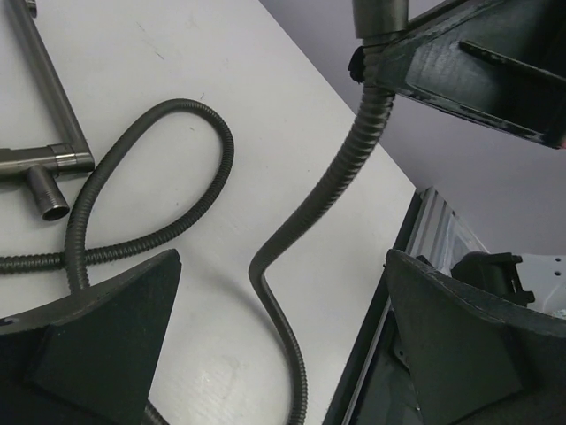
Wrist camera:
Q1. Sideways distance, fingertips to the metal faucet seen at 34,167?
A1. Left 18.9 centimeters

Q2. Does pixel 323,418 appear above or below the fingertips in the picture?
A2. Below

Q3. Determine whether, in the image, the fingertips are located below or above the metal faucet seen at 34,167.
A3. Below

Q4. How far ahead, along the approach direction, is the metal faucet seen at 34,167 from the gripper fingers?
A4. 11.3 centimeters

